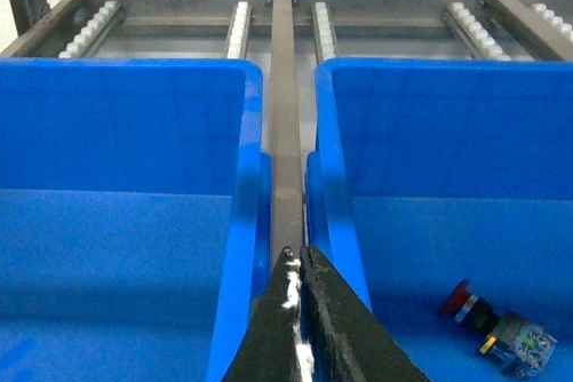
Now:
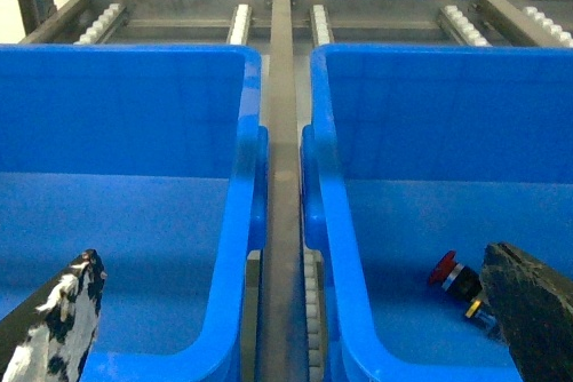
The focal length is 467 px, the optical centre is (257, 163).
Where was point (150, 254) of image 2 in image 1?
[146, 280]
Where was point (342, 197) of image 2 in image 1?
[354, 244]
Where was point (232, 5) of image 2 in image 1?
[232, 2]
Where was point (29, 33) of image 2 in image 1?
[20, 33]
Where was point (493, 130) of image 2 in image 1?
[507, 147]
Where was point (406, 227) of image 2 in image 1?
[415, 249]
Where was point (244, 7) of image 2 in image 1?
[243, 4]
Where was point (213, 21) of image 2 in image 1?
[212, 18]
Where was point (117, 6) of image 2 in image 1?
[112, 3]
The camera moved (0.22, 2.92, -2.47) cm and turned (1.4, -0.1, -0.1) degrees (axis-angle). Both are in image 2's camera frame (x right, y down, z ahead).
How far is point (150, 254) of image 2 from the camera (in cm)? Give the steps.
Same point in image 1: (146, 280)
Lens distortion: small
With the camera's turn undone = (146, 280) rotated by (-1.4, 0.1, 0.1) degrees = (146, 292)
Parallax in y = 292 - 254 = 38 px
Pixels from centre = 292 - 163 = 129 px
Depth = (focal length * move down - pixels from centre * move ahead) / parallax = (467 * 2.92 - 129 * (-2.47)) / 38 = (1363.64 - (-318.63)) / 38 = 1682.27 / 38 = 44.3 cm
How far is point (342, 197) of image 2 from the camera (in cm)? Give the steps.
Same point in image 1: (354, 244)
Lens distortion: small
With the camera's turn undone = (354, 244) rotated by (-1.4, 0.1, 0.1) degrees = (355, 256)
Parallax in y = 256 - 197 = 59 px
Pixels from centre = 256 - 163 = 93 px
Depth = (focal length * move down - pixels from centre * move ahead) / parallax = (467 * 2.92 - 93 * (-2.47)) / 59 = (1363.64 - (-229.71)) / 59 = 1593.35 / 59 = 27.0 cm
